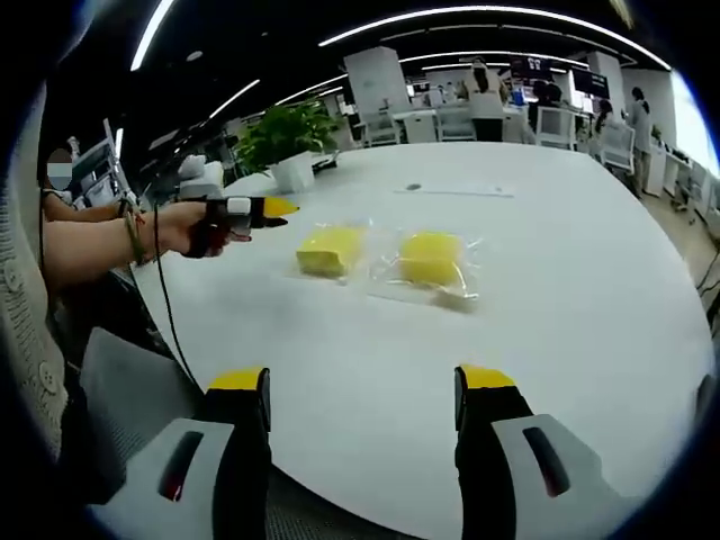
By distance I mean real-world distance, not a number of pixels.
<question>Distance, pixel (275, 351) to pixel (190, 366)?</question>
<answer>16.5 cm</answer>
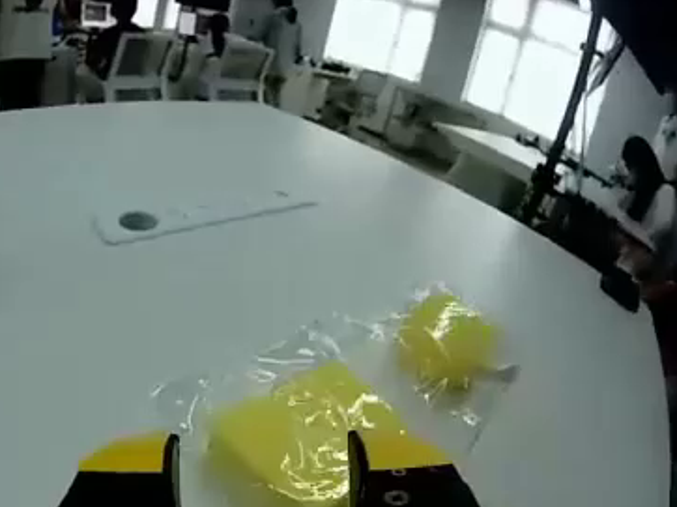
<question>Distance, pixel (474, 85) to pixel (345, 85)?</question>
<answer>165.1 cm</answer>
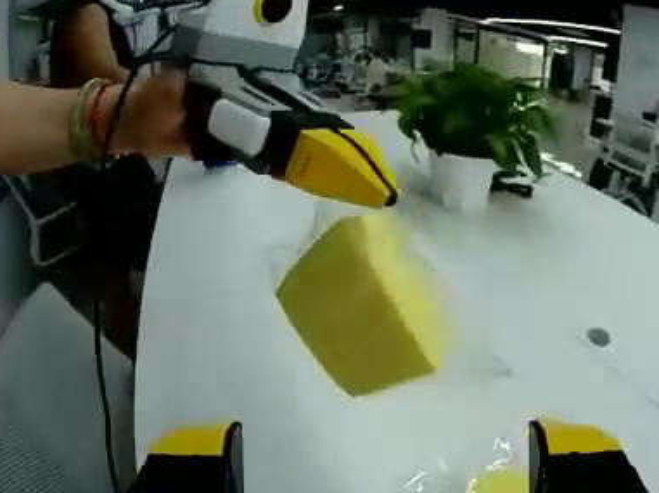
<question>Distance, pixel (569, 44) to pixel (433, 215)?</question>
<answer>552.7 cm</answer>
